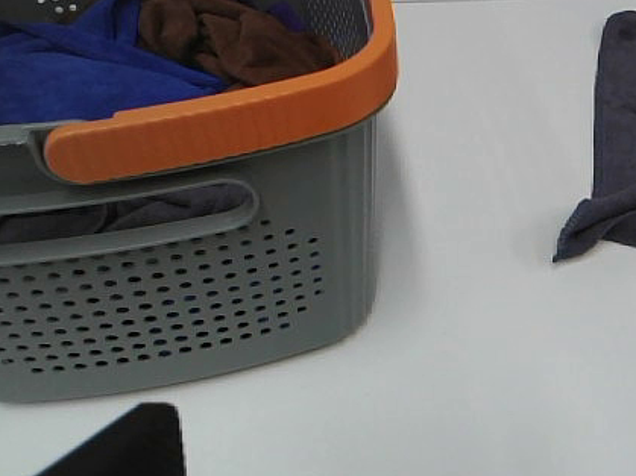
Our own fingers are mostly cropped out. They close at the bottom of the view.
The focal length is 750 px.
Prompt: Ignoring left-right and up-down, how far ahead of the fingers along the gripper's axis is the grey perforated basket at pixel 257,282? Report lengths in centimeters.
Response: About 23.6 cm along the axis.

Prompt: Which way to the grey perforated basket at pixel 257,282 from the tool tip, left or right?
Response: For the grey perforated basket at pixel 257,282, it's left.

